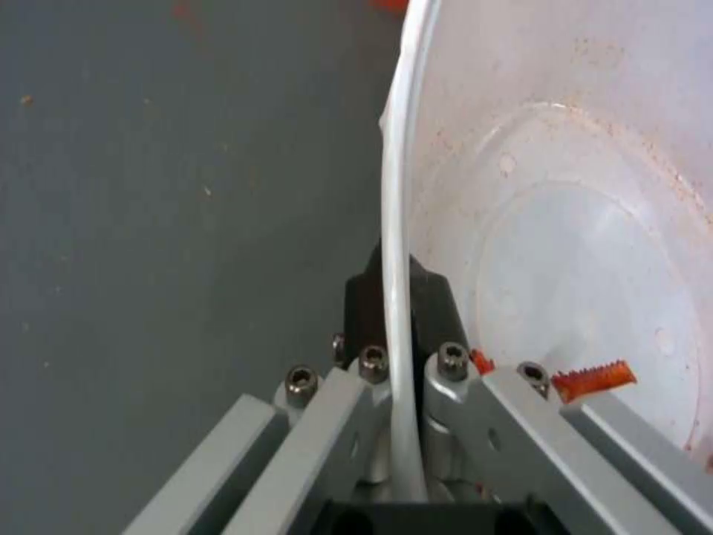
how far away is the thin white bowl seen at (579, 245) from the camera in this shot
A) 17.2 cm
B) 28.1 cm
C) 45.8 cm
A) 17.2 cm
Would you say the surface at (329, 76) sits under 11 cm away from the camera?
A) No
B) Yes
A) No
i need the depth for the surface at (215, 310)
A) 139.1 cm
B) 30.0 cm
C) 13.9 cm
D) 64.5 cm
C) 13.9 cm
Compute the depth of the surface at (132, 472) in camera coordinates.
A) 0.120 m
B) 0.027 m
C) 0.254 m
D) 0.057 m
A) 0.120 m
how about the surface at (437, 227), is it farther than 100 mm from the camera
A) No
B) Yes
B) Yes
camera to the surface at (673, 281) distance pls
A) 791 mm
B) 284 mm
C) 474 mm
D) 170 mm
D) 170 mm
